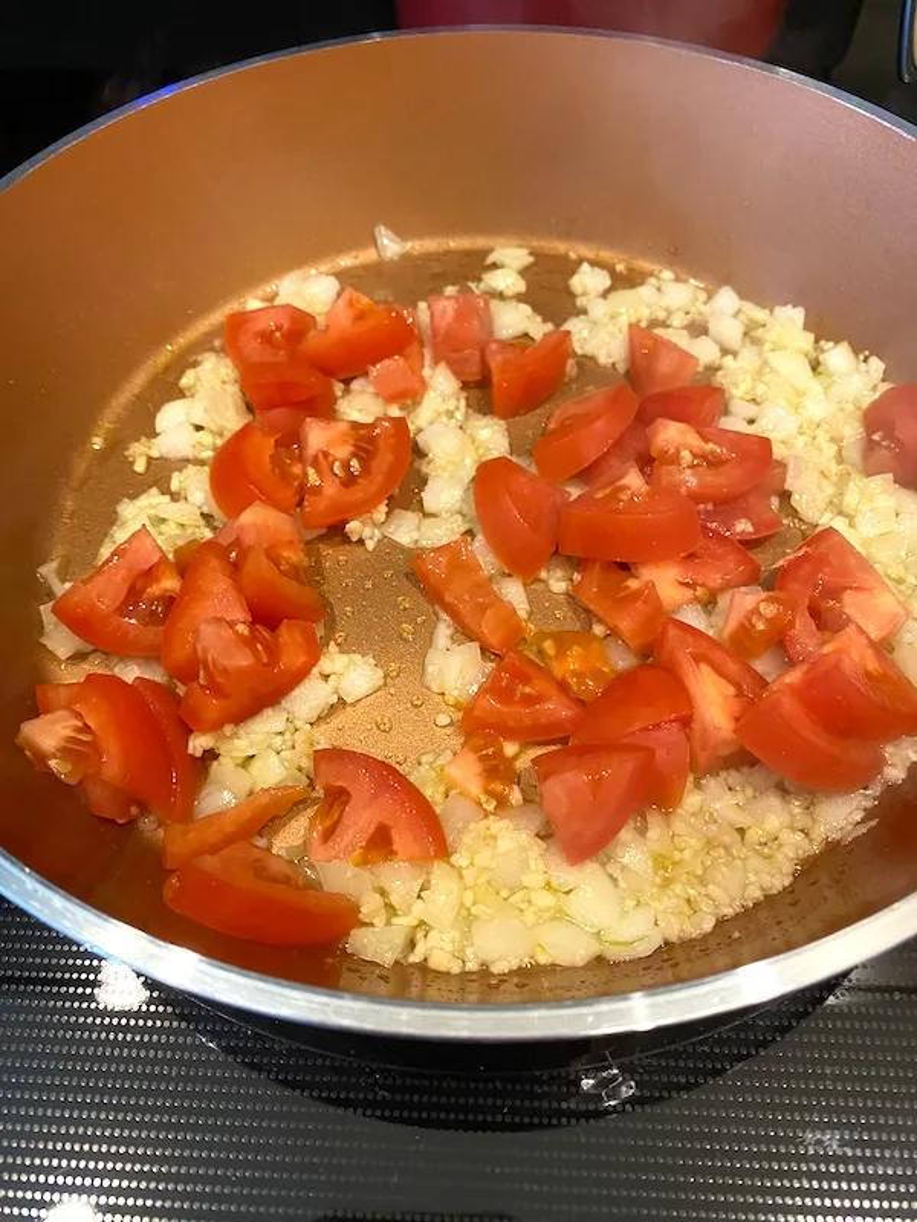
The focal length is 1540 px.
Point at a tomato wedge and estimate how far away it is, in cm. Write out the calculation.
Position in the image: (259, 898)
Edge pixels: (167, 879), (358, 923)
Size in the image = √((358 - 167)² + (923 - 879)²) = 196 px
True size ≈ 5.0 cm
Depth = focal length · true size / size in the image = 1540 · 5.0 / 196 = 39.3 cm
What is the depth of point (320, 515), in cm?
47.5
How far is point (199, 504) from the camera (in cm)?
49.0
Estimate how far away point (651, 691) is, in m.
0.424
